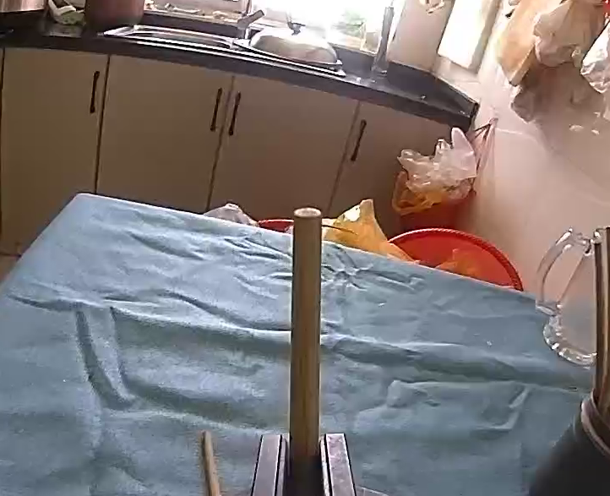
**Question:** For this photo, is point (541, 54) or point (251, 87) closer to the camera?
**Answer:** point (541, 54)

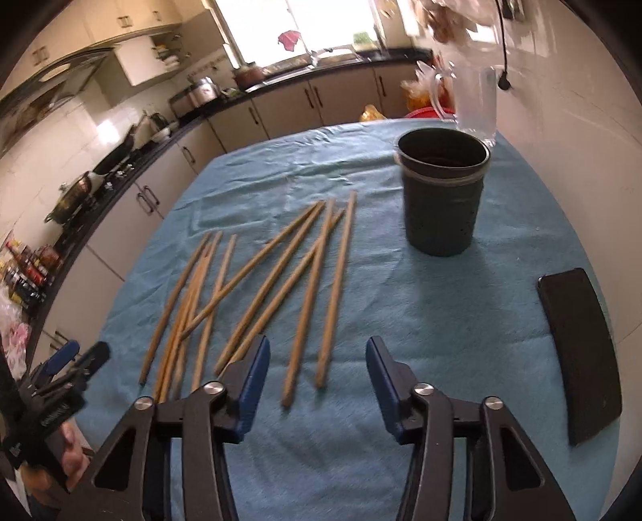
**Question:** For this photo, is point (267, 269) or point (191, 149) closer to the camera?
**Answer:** point (267, 269)

